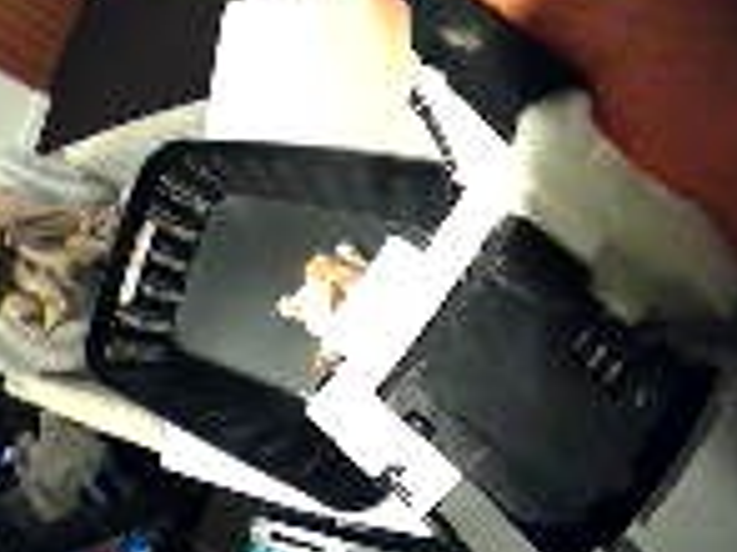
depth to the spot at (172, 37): 5.8 feet
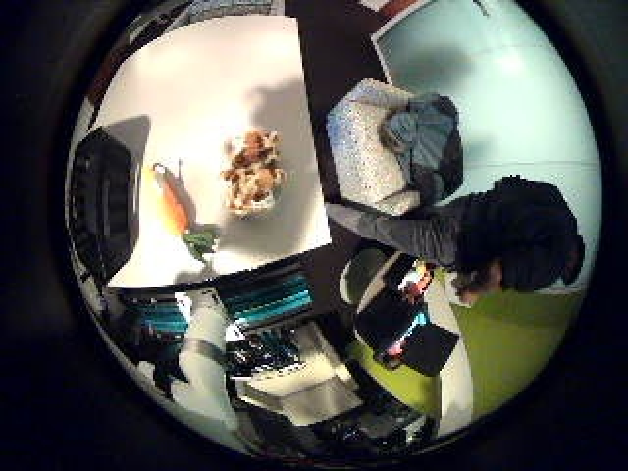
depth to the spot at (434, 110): 2.7 feet
